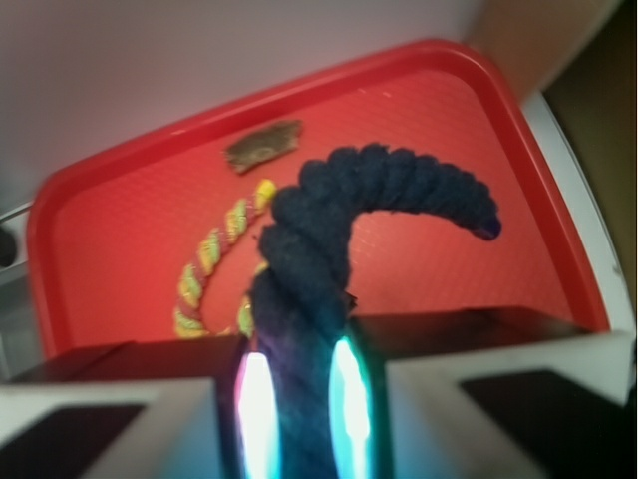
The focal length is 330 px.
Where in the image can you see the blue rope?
[339,230]

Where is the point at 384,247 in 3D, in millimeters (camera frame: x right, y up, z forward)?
(64, -3, 258)

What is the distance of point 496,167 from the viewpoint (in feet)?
0.847

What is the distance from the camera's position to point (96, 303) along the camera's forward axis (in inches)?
10.72

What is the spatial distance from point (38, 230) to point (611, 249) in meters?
0.490

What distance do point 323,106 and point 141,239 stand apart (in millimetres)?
192

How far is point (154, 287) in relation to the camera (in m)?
0.270

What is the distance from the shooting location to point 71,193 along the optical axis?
288 mm

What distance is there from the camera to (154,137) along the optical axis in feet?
0.910

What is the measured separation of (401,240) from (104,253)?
25.0cm

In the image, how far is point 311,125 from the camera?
0.277m

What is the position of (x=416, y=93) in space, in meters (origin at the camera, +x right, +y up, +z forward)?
(0.096, 0.128, 0.273)

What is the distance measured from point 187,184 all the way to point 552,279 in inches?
12.03

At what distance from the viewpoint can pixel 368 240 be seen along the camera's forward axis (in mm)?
260

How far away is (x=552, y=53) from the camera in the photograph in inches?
7.62
